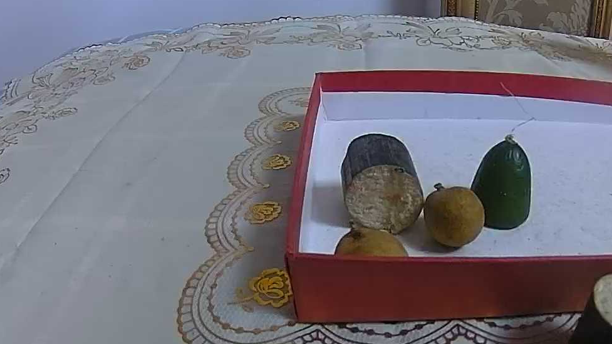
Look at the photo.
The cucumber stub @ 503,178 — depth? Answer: 0.20 m
